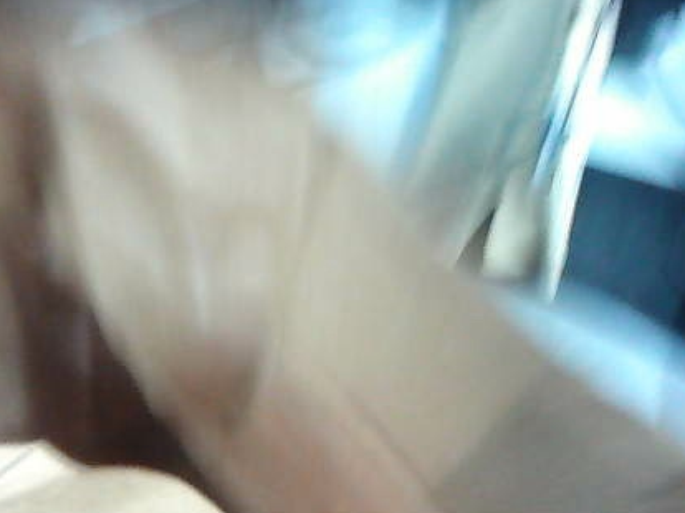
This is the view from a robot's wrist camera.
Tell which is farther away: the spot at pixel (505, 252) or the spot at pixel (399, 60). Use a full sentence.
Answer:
Given the spot at pixel (505, 252) and the spot at pixel (399, 60), the farther one from the lens is the spot at pixel (399, 60).
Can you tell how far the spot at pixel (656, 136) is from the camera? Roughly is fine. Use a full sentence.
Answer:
In camera coordinates, the spot at pixel (656, 136) has a depth of 60 centimeters.
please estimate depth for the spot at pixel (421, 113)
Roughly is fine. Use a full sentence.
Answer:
The distance between the lens and the spot at pixel (421, 113) is 54 centimeters.
